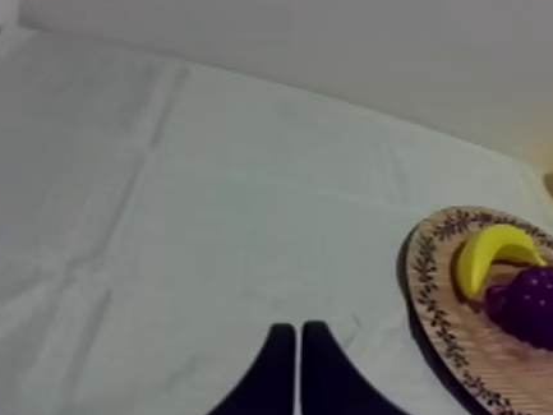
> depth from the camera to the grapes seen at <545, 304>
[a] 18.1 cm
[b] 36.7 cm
[b] 36.7 cm
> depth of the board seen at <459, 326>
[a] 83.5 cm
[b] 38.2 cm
[b] 38.2 cm
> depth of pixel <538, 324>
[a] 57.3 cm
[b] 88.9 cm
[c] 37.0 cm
[c] 37.0 cm
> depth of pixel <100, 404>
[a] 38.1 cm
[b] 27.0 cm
[b] 27.0 cm
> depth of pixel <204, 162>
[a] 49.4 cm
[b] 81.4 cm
[a] 49.4 cm
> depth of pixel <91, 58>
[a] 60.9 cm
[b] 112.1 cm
[a] 60.9 cm
